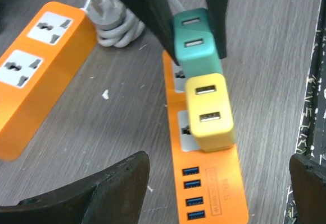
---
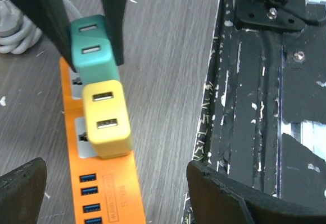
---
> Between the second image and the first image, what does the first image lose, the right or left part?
right
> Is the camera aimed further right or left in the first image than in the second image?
left
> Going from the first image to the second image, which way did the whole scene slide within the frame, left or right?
left
